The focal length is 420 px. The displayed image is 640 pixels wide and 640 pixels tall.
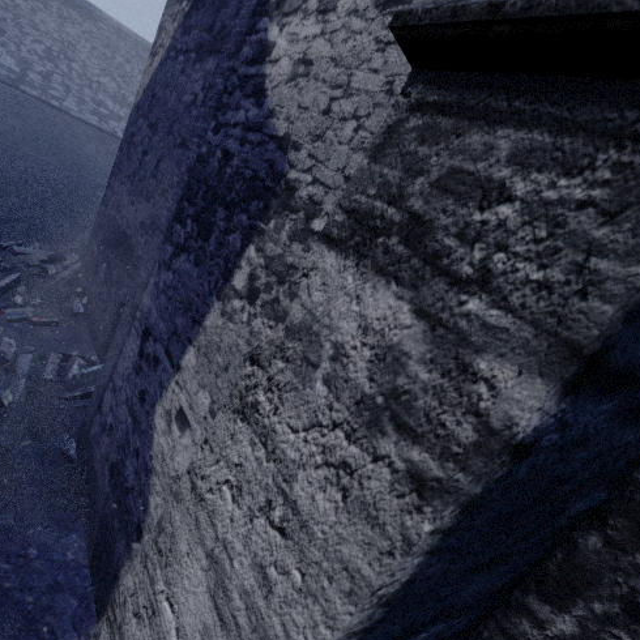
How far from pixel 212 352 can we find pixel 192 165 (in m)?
2.20

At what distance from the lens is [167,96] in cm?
756

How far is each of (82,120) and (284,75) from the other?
26.7m

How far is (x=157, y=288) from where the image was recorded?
14.3 feet

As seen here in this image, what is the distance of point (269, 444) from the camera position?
3.18ft

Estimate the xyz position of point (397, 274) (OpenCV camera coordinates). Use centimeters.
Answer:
(15, -8, 85)

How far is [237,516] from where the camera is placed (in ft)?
3.21

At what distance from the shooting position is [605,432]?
0.88 meters

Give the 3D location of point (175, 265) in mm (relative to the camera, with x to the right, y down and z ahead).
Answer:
(-1462, -529, 4135)

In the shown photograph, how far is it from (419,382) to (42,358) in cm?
770

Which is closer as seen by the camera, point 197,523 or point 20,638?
point 197,523

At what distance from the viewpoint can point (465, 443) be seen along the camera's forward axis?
26.1 inches

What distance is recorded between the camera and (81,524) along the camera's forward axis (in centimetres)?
456

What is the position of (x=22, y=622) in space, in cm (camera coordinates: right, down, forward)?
(-266, 271, 330)

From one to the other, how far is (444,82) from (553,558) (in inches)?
56.2

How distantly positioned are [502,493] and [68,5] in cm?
3569

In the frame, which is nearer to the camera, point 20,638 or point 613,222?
point 613,222

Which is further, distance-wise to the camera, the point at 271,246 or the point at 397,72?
the point at 271,246

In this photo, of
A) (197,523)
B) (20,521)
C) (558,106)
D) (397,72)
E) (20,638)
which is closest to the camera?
(558,106)

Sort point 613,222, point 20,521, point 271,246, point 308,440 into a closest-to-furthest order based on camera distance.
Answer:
point 613,222 < point 308,440 < point 271,246 < point 20,521

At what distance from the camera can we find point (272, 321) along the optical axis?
3.58ft

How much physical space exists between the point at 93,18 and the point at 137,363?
107 ft

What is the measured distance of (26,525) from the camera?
4.09 metres
